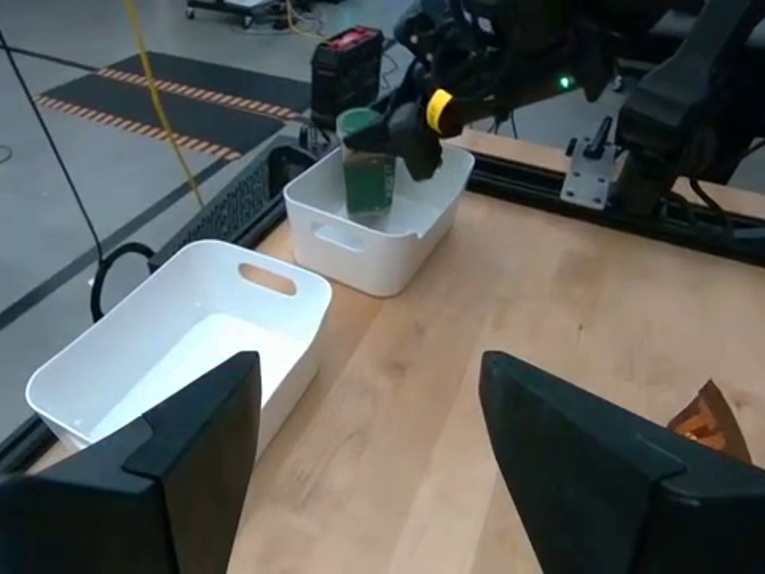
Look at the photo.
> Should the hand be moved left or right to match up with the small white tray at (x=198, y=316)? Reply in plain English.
To line up with the small white tray at (x=198, y=316), the gripper must shift left.
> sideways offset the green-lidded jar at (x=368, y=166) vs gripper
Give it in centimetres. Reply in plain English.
Compared with the fingertips, the green-lidded jar at (x=368, y=166) sits off to the side by 4 centimeters to the right.
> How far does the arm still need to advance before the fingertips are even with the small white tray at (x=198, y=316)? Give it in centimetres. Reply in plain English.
The gripper's remaining advance to be level with the small white tray at (x=198, y=316) is 34 centimeters.
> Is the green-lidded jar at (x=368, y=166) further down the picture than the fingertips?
No.
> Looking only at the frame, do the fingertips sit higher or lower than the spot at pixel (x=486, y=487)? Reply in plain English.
In the frame, the fingertips appear higher than the spot at pixel (x=486, y=487).
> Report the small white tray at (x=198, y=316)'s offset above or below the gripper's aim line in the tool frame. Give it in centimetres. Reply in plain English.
The up/down offset of the small white tray at (x=198, y=316) from the tool axis, in gripper coordinates, is 13 centimeters down.
